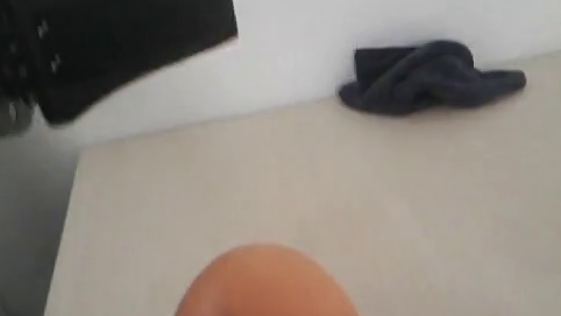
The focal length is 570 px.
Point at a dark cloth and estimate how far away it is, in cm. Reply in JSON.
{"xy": [406, 81], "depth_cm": 66.0}
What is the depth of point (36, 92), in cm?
18.9
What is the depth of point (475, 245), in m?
0.449
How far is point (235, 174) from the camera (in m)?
0.604
